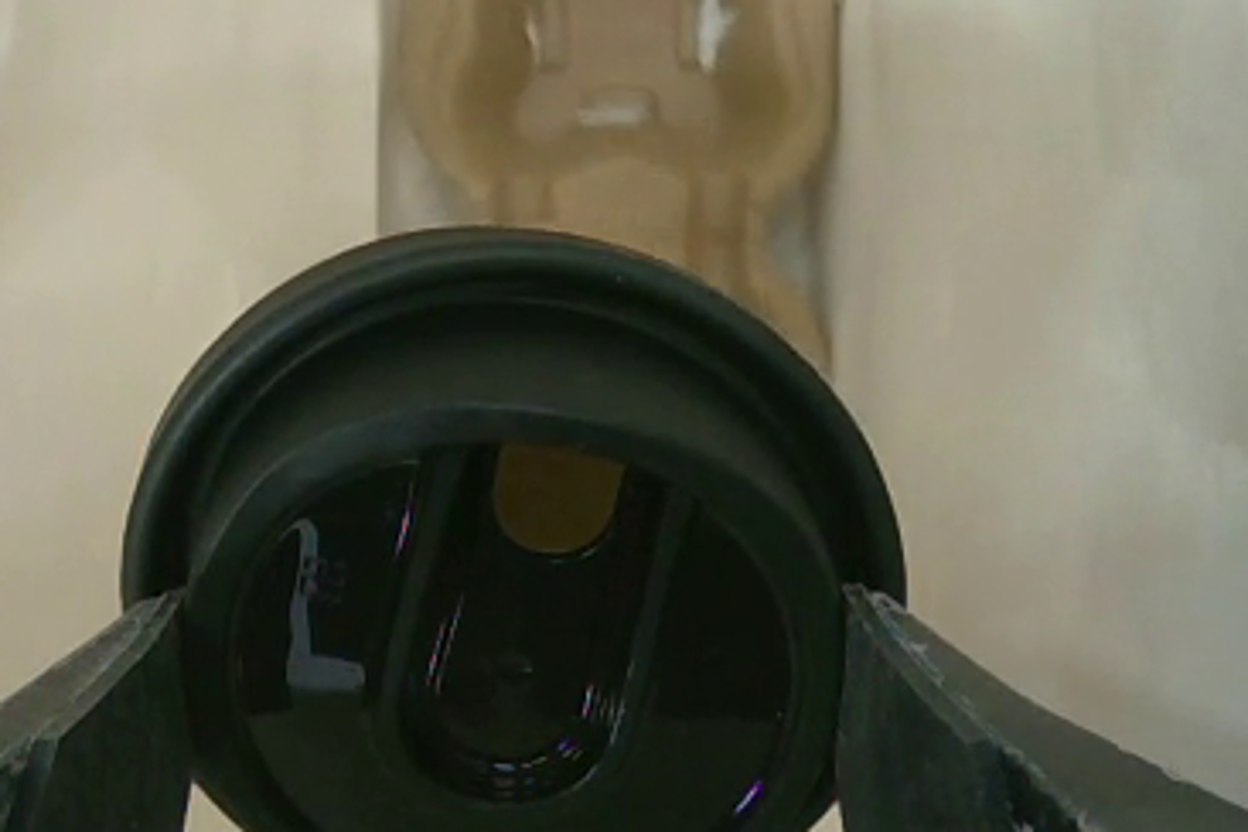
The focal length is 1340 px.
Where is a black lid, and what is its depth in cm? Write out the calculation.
Location: (506, 516)
Edges: (147, 457), (838, 703)
Span in pixels = √((838 − 147)² + (703 − 457)²) = 733 px
Actual span ≈ 7.8 cm
Depth = focal length × actual span / span in pixels = 1340 × 7.8 / 733 = 14.3 cm
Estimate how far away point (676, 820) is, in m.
0.148
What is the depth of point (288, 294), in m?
0.141
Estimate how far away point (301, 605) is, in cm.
13.9
